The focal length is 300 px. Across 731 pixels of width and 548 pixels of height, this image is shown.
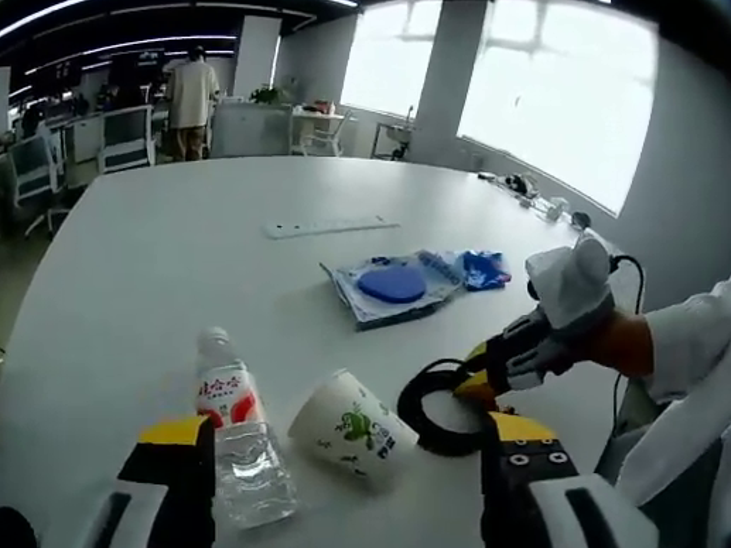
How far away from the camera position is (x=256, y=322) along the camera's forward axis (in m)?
0.322

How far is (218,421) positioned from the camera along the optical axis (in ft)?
0.541

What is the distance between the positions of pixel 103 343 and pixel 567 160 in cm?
275.8

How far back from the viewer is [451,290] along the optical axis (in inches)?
17.25

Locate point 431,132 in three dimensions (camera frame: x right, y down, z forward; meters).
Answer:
(0.738, -1.553, 2.943)

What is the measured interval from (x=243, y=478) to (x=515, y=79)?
10.079 feet

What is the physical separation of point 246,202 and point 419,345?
47.2 cm

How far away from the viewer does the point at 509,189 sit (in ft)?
5.107

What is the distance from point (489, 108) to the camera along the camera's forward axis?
2.357m

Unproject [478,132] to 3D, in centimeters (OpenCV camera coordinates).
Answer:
(111.7, -139.5, 253.6)

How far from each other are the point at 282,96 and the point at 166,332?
12.436 ft

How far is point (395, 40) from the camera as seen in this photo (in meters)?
3.029

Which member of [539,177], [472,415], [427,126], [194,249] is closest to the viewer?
[472,415]

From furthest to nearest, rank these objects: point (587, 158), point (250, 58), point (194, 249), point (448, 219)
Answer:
1. point (250, 58)
2. point (587, 158)
3. point (448, 219)
4. point (194, 249)

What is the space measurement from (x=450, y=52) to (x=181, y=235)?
330.1 centimetres

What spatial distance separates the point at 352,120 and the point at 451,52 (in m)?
1.493

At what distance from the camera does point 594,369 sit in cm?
37.4

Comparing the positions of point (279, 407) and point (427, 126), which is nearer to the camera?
point (279, 407)

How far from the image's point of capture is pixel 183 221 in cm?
48.1

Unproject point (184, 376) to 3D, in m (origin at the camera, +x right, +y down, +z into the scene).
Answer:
(-0.174, 0.098, 0.237)

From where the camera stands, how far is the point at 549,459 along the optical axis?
0.218ft

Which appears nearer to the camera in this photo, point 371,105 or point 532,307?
point 532,307
